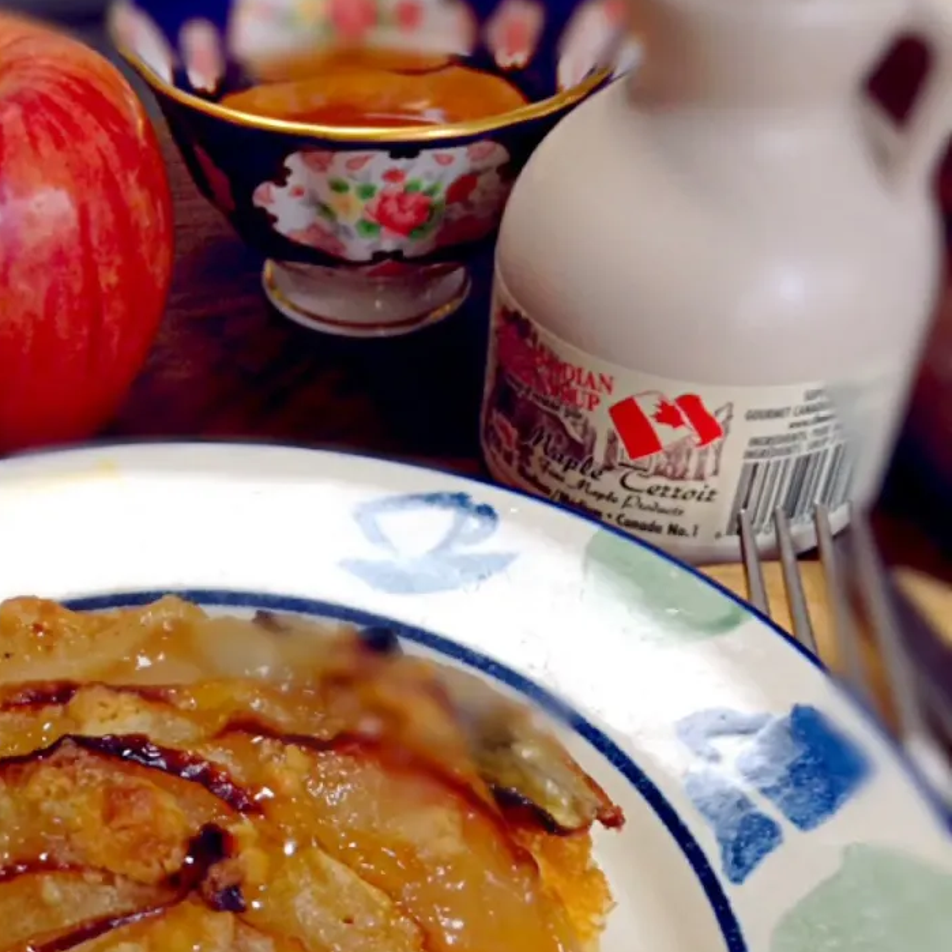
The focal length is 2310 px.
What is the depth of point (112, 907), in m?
0.303
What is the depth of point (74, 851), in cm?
30.7
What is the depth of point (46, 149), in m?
0.380
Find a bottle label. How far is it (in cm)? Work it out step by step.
Pixel: (674, 439)
Edge pixels: (485, 410), (880, 470)
Span in pixels = sqrt((880 - 485)^2 + (470 - 410)^2) = 400 px
Physical span ≈ 6.5 cm
Depth = focal length * physical span / span in pixels = 2310 * 6.5 / 400 = 37.5 cm
